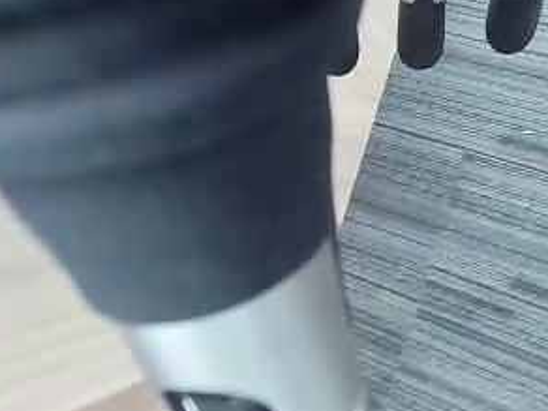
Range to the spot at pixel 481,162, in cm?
60.8 centimeters.

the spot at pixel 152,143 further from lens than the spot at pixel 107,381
No.

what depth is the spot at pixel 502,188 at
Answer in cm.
59.8 centimeters.

